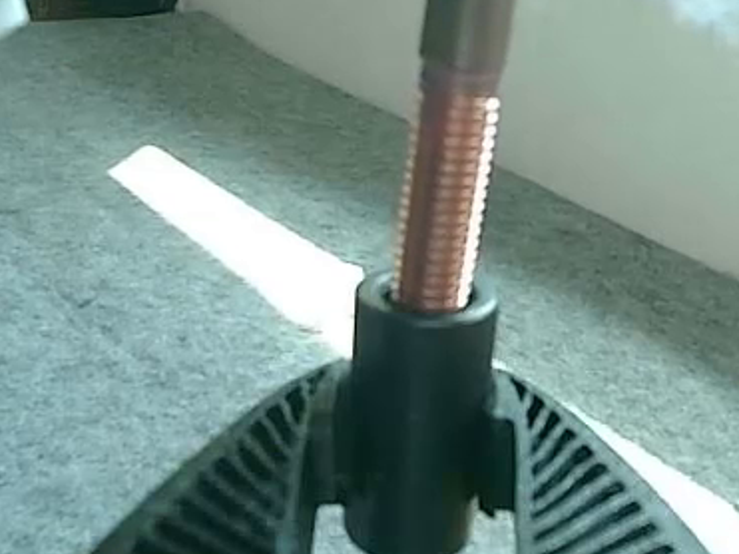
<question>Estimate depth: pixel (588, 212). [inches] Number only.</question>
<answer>21.3</answer>
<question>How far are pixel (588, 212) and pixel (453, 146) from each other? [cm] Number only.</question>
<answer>45.4</answer>
